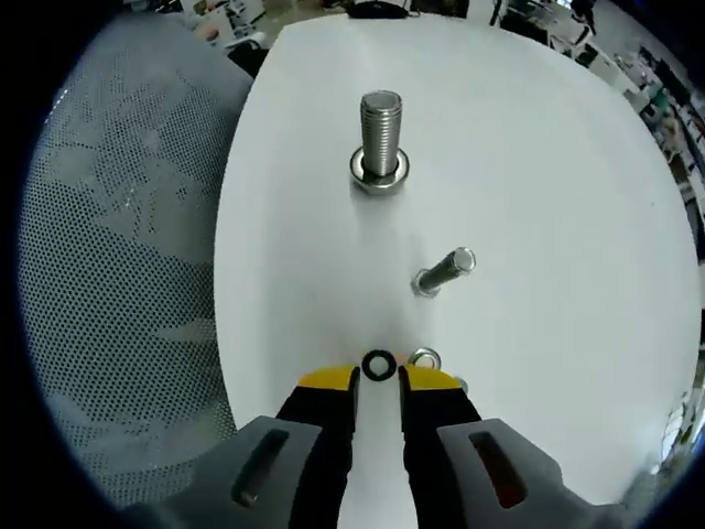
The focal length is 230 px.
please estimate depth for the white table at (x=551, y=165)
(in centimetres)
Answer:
The white table at (x=551, y=165) sits about 16.7 cm away.
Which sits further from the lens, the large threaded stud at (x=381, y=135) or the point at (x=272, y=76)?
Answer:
The point at (x=272, y=76), it's more distant.
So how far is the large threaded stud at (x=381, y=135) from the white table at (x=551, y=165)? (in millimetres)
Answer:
About 198 mm apart.
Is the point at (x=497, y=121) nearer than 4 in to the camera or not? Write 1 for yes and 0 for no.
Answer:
0
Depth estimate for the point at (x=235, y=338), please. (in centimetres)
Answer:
The depth is 13.1 cm.
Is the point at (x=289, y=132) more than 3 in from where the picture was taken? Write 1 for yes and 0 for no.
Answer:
1
